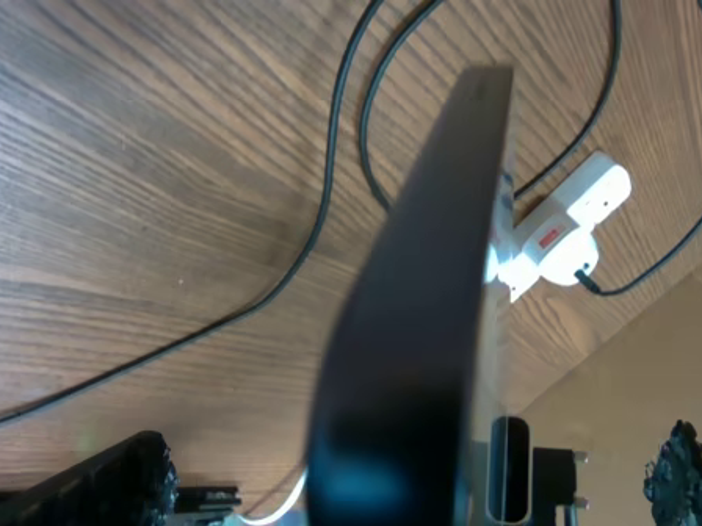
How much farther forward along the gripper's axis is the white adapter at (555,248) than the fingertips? 30 centimeters ahead.
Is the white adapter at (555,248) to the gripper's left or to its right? Right.
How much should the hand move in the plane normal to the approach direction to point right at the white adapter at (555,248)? It's 10 centimeters right and 8 centimeters down.
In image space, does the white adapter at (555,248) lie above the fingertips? Yes.
